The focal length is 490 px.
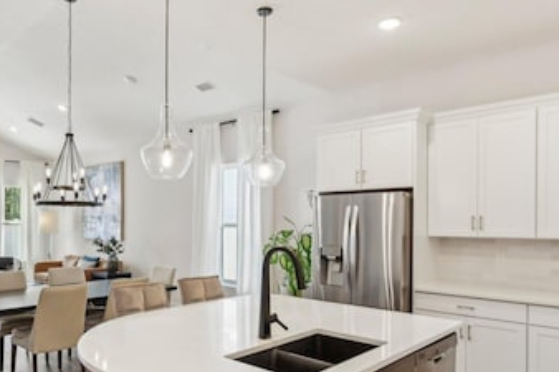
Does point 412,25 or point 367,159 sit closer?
point 412,25

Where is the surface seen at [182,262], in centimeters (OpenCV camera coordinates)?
(-146, 114, 703)

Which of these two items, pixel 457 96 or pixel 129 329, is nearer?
pixel 129 329

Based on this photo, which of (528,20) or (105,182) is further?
(105,182)

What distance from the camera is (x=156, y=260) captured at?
7.50m

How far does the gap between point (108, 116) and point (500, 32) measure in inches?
204

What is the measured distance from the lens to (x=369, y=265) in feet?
14.1

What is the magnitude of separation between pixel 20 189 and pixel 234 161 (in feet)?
18.1

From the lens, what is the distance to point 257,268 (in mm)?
5835

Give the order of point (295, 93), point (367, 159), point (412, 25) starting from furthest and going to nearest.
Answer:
point (295, 93) > point (367, 159) > point (412, 25)

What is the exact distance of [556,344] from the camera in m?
3.62

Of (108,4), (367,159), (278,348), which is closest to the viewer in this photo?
(278,348)

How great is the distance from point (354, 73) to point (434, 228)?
1.54 metres

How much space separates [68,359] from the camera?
447cm

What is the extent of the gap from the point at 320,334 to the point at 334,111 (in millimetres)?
3339

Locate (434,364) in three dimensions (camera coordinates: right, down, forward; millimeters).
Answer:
(734, 885, 2506)

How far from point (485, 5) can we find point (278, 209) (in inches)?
122

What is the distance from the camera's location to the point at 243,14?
3.24 meters

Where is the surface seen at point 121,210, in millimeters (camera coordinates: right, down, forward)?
(-2782, 437, 8144)

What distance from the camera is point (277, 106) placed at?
5.89 m

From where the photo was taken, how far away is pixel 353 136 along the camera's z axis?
15.4 feet

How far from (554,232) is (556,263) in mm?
416

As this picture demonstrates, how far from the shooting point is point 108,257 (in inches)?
316
